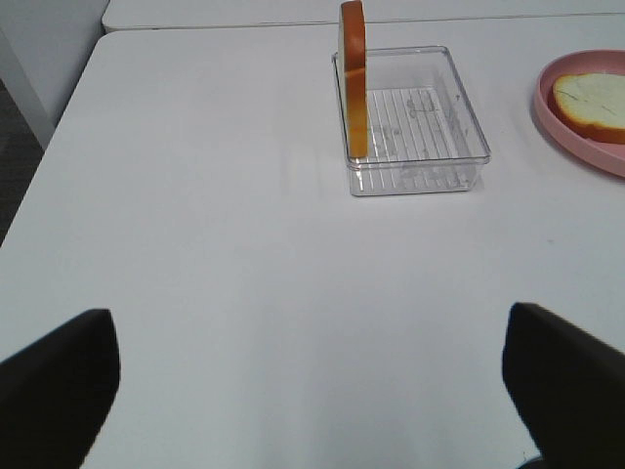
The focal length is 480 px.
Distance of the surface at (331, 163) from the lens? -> about 51.1 centimetres
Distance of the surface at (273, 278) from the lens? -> about 41.9 centimetres
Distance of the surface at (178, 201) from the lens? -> about 48.0 centimetres
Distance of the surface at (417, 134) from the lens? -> about 53.8 centimetres
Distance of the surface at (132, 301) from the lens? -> about 40.7 centimetres
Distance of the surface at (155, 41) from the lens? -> about 67.3 centimetres
